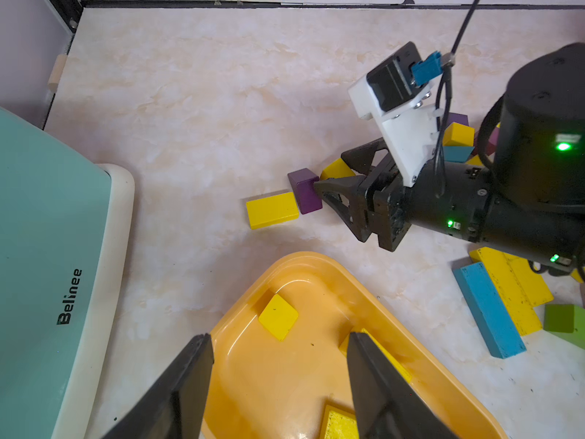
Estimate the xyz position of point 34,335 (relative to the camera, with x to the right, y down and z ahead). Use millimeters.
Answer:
(-193, 81, 175)

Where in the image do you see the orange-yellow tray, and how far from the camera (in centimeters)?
(265, 380), 24.9 centimeters

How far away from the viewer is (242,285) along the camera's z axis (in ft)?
0.91

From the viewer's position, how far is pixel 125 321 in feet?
0.84

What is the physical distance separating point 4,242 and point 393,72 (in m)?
0.29

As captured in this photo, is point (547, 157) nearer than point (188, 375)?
No

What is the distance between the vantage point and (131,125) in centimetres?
32.6

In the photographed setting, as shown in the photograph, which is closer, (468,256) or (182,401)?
(182,401)

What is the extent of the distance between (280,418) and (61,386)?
0.19 m

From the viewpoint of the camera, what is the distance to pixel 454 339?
286 mm

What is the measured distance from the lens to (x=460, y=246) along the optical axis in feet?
1.05

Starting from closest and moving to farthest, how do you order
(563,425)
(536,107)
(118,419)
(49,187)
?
(536,107), (49,187), (118,419), (563,425)

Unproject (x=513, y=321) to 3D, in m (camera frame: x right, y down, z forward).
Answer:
(0.237, 0.102, 0.284)

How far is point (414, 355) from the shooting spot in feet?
0.75

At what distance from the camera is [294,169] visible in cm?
33.0

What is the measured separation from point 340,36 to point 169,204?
0.39 m

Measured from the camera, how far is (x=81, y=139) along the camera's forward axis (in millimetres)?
313

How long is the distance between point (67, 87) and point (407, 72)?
17.74 inches
